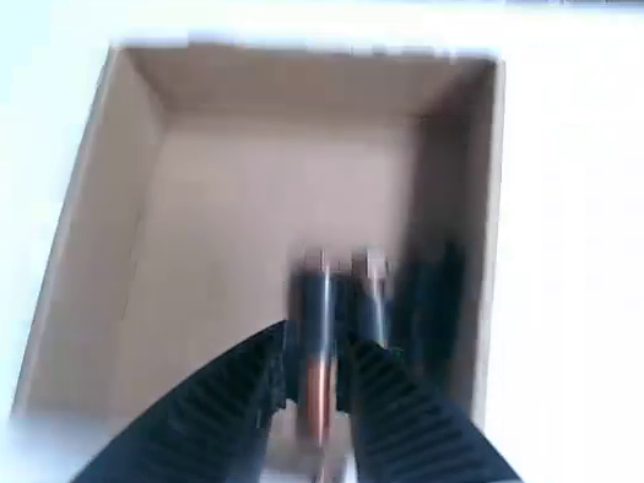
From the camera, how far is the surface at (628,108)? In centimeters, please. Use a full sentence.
From where the picture was taken, the surface at (628,108) is about 23.7cm away.
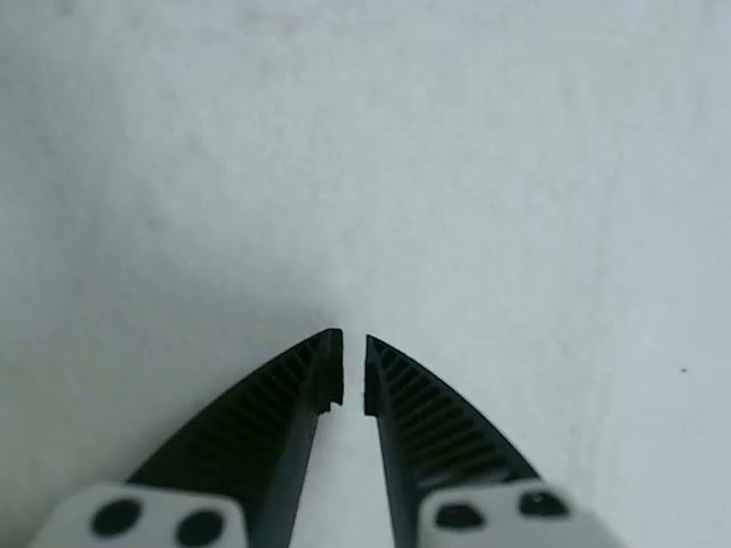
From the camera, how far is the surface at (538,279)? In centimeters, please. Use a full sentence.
From where the picture was taken, the surface at (538,279) is about 15.0cm away.
